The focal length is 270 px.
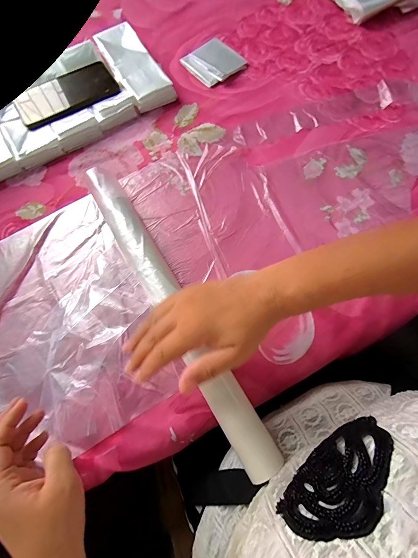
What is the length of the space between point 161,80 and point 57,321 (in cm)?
39.3

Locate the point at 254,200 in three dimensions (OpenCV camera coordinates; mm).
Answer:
(65, -112, 390)

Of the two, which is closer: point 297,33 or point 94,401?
point 94,401

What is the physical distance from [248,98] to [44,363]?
0.49 m

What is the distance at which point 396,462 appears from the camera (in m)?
0.18

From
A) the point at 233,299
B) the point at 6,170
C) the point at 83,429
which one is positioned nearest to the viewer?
the point at 233,299

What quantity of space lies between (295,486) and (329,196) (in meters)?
0.35

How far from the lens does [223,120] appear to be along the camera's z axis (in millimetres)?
434

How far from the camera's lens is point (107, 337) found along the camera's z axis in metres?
0.33

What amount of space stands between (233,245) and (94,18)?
1.747 feet

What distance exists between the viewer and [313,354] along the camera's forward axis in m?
0.33

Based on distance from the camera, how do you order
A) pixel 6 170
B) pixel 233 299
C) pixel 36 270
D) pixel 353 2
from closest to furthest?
pixel 233 299 → pixel 36 270 → pixel 6 170 → pixel 353 2

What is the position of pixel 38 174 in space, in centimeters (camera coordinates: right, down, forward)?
(-25.8, -15.9, 41.1)

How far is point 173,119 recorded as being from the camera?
436 mm

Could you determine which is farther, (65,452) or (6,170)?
(6,170)

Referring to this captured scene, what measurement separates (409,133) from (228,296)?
0.42 m

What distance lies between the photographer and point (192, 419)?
31.6cm

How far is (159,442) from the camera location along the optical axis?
1.010ft

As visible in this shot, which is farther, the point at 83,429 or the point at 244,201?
the point at 244,201

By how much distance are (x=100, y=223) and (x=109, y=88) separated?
0.24 meters

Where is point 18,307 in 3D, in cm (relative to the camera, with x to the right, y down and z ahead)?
(-24.7, 3.7, 35.1)

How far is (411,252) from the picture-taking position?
0.22 metres

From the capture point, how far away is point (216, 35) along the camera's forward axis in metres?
0.49
